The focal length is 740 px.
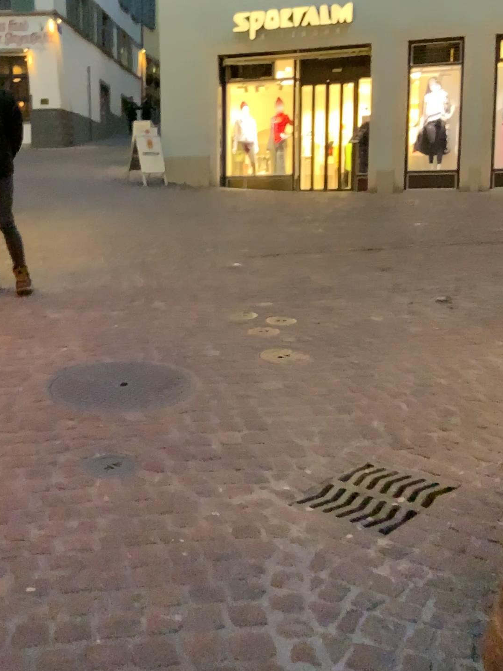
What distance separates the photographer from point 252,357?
3.98m

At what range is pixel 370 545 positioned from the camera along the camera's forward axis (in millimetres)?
2230

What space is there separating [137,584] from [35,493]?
657 millimetres

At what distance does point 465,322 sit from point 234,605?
326 centimetres

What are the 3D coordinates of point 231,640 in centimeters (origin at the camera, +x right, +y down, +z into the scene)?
(-5, 71, 179)

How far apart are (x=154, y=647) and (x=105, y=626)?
14cm

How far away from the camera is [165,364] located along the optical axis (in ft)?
12.6

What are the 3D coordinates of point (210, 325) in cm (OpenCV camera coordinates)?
(-25, -6, 453)

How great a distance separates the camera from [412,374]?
12.3 ft

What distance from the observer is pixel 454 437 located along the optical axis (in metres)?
3.04

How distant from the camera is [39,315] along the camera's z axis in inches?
184

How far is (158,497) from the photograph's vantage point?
250 cm

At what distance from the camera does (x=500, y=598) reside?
1632 millimetres

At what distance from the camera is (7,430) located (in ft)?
9.76

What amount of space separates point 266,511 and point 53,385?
1.47m

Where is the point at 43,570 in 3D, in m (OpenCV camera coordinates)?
(-0.57, 0.64, 2.03)

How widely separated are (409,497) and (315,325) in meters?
2.10
